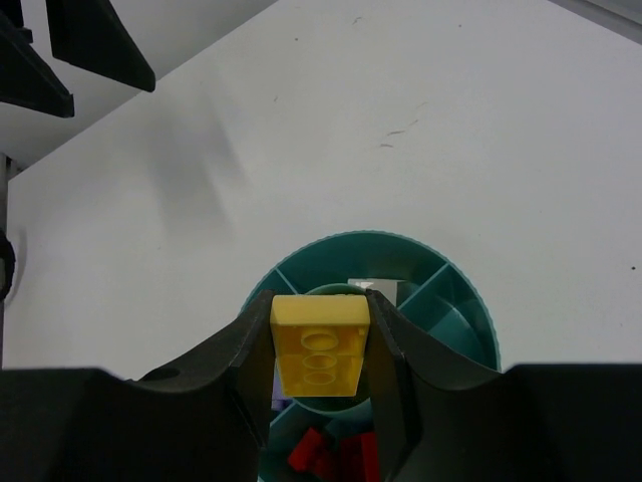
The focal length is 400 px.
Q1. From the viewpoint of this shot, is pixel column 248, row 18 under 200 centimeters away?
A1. yes

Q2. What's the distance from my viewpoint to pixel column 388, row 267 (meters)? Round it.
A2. 0.25 meters

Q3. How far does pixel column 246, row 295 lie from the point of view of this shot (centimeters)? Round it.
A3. 36 centimeters

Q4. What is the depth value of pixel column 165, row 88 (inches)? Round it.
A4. 22 inches

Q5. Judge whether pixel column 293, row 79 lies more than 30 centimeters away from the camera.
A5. yes

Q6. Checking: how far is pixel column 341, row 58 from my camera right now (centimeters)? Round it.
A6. 47 centimeters

